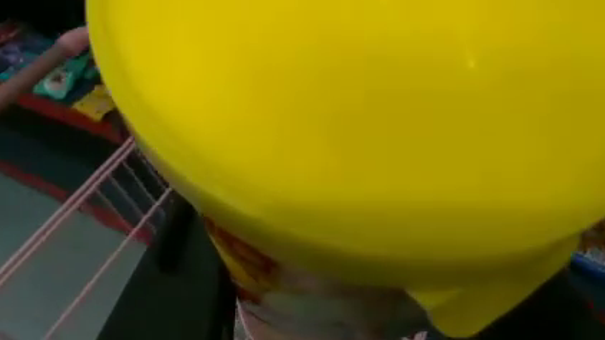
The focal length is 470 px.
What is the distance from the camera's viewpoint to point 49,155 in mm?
1714

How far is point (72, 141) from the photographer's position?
1.727m

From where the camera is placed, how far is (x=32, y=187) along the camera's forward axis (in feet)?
5.420

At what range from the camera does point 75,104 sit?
45.10 inches

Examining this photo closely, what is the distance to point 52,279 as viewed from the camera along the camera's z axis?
57.44 inches

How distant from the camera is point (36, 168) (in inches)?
66.53

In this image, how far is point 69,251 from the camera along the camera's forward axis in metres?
1.504

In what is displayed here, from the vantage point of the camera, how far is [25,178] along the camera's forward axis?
1677 millimetres

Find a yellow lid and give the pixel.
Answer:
(389, 71)
